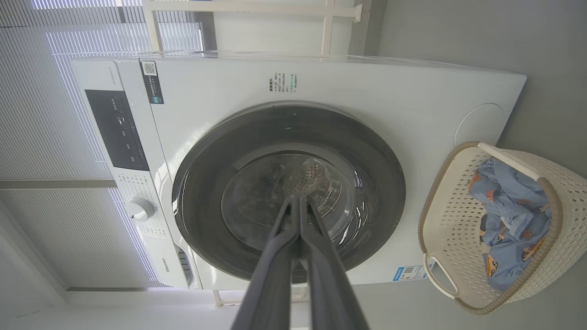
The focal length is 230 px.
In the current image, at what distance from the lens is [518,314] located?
1.330ft

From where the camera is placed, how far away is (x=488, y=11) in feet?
1.544

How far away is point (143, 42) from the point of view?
3.396 feet

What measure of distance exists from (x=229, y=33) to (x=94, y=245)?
161.2 cm

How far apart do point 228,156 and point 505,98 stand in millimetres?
524

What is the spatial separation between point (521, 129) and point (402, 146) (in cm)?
23.0

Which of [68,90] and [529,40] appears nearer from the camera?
[529,40]

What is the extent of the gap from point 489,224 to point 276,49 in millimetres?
1008

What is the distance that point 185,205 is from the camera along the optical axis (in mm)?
424

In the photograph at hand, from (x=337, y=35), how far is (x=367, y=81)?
84.5 centimetres

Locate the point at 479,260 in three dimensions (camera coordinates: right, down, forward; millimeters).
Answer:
(408, 202, 468)

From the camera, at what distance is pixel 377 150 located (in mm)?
386

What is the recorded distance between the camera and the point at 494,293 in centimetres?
40.0

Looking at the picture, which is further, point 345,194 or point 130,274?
point 130,274

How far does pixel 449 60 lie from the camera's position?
0.597 metres

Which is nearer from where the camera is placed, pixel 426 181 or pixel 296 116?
pixel 296 116

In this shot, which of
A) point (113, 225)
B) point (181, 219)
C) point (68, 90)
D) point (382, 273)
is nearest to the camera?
point (181, 219)

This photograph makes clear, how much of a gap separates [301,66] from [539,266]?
1.463 ft

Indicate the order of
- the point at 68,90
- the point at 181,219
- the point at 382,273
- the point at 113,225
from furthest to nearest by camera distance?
1. the point at 113,225
2. the point at 68,90
3. the point at 382,273
4. the point at 181,219

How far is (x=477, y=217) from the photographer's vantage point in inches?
19.78

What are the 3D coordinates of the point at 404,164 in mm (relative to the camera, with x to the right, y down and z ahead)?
(235, -3, 459)

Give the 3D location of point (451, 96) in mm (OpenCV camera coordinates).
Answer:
(289, -126, 395)

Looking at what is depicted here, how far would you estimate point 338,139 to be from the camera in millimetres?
376
